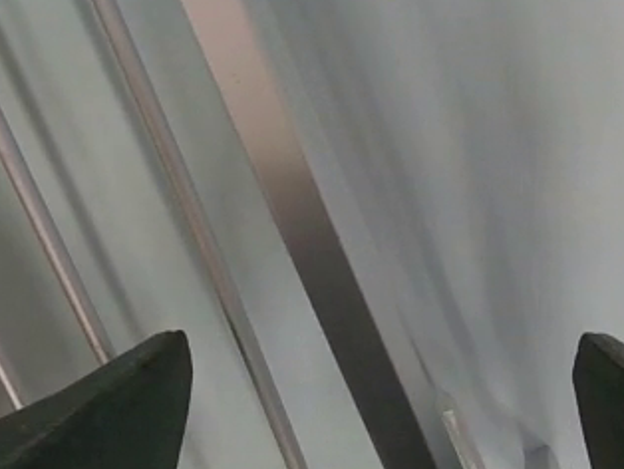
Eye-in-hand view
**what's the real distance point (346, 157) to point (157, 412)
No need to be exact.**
8cm.

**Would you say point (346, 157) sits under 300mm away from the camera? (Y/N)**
Y.

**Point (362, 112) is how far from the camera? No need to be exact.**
18cm.

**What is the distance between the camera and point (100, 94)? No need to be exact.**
19cm.

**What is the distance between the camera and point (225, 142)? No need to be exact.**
19cm.

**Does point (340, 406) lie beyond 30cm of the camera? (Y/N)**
N.

